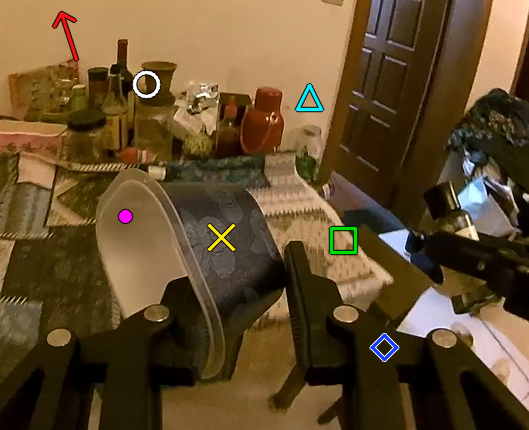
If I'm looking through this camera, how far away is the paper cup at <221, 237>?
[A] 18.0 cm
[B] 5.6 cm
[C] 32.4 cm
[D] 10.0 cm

[D]

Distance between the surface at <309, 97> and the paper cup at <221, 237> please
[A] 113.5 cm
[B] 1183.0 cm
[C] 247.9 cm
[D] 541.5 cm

[A]

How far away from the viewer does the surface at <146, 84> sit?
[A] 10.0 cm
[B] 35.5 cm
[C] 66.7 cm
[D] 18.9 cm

[C]

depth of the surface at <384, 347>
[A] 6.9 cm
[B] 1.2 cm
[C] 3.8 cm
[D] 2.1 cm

[A]

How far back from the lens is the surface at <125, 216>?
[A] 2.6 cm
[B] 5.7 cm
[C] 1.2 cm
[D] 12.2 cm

[D]

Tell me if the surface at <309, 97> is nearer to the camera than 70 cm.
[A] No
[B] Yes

[A]

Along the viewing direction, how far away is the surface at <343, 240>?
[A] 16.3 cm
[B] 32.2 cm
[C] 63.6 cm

[C]

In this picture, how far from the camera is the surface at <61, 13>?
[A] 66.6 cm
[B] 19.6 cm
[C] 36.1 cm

[A]

